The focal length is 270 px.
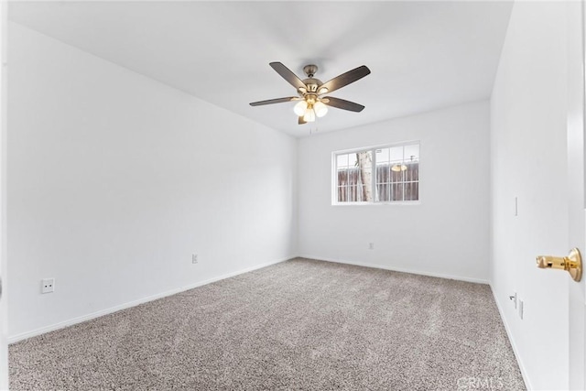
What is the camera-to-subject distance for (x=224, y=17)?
198 centimetres

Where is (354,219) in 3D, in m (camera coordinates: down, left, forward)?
(0.41, -1.06, 4.60)

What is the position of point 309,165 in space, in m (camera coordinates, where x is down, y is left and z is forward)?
(-0.58, -0.32, 5.16)

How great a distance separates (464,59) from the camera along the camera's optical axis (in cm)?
253

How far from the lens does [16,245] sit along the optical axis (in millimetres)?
2016

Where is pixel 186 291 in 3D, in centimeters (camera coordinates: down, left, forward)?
(112, 125, 315)

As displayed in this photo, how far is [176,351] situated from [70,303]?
3.82 feet

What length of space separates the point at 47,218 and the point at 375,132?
4.20 metres

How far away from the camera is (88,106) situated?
2.43 meters

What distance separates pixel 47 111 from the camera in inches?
85.8

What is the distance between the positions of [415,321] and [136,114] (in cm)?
333

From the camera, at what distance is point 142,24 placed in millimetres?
2053

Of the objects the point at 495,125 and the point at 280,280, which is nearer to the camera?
the point at 495,125

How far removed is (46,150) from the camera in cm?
217

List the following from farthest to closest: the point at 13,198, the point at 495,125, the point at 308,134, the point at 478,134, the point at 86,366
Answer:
the point at 308,134 → the point at 478,134 → the point at 495,125 → the point at 13,198 → the point at 86,366

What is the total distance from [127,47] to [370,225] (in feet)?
12.6

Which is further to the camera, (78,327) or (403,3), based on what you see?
(78,327)

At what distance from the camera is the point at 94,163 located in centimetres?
246

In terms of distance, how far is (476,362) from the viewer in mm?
1742

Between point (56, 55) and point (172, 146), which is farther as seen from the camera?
point (172, 146)

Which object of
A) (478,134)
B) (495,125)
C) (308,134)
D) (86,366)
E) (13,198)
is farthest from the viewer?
(308,134)

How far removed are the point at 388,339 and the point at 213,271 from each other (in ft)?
7.78

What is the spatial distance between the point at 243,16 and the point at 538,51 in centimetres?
180
